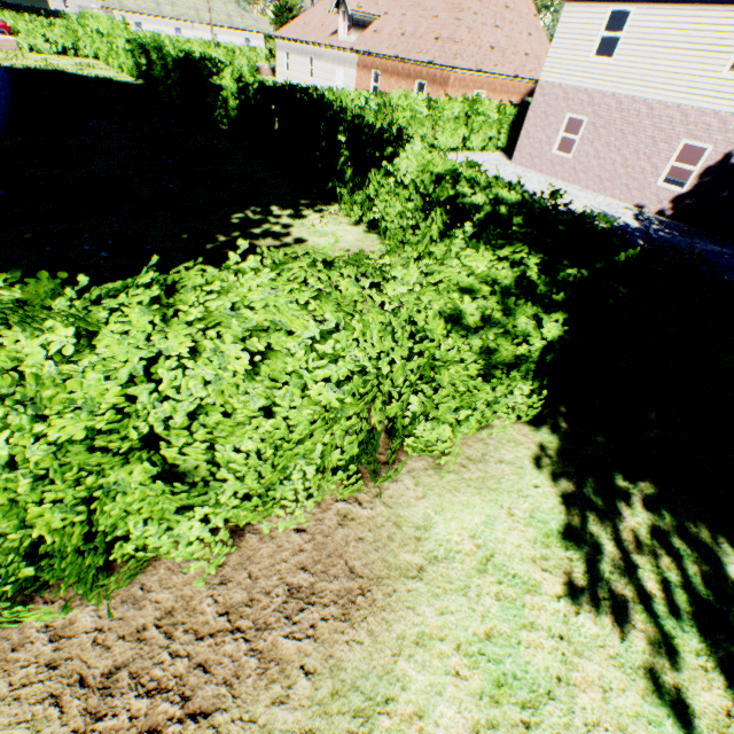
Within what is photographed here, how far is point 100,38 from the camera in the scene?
91.3ft

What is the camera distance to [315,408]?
2.64 metres

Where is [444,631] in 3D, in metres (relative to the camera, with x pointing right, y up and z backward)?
(0.67, -2.28, -3.17)

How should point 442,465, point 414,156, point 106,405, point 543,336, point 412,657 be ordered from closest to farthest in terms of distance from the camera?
1. point 106,405
2. point 412,657
3. point 543,336
4. point 442,465
5. point 414,156

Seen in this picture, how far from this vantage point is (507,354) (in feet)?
12.0

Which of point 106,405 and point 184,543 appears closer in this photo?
point 106,405

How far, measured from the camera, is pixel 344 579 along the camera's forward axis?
3.38m

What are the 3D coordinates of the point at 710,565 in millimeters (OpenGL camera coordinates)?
(3661, -2121, -3912)

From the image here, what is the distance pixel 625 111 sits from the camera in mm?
14969

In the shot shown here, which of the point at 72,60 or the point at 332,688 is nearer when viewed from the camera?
the point at 332,688

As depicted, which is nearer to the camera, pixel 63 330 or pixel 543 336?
pixel 63 330

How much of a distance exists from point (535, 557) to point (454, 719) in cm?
161

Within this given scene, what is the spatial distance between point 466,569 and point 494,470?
1.30 m

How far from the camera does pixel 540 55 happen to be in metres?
25.1

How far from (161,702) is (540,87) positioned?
23.5 meters

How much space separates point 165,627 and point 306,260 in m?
3.15

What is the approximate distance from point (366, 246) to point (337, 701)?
843 cm

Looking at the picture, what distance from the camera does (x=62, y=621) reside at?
9.52 feet

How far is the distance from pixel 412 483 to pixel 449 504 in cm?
45

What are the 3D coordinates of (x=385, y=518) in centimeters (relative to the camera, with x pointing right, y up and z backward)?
(20, -160, -386)

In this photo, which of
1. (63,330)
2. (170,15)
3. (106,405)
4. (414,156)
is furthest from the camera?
(170,15)

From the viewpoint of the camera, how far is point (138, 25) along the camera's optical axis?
1966 inches

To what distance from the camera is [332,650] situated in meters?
2.97
